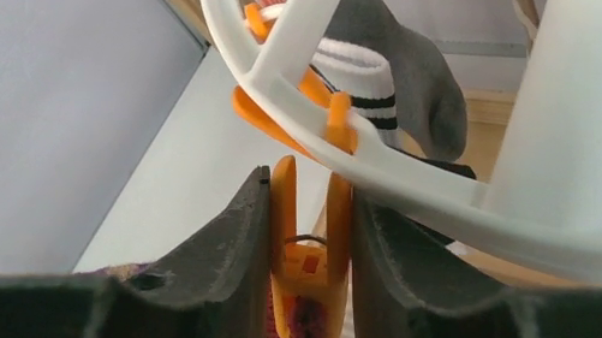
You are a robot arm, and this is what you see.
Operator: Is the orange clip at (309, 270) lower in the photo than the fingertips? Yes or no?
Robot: yes
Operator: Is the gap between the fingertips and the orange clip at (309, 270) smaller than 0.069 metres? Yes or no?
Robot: yes
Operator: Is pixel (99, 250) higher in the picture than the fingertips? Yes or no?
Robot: no
